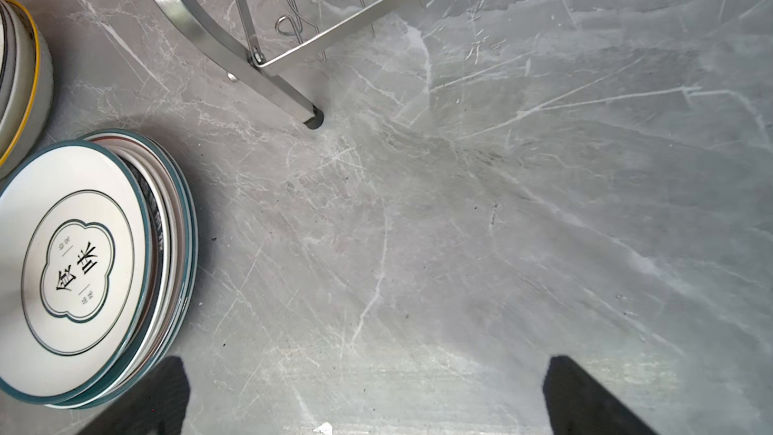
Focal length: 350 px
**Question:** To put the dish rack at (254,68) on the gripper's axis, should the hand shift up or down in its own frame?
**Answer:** Shift up.

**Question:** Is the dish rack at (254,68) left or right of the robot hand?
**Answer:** The answer is left.

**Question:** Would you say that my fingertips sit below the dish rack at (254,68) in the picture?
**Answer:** Yes.

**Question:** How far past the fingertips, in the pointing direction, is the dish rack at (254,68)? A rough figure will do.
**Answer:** That'd be 0.14 m.

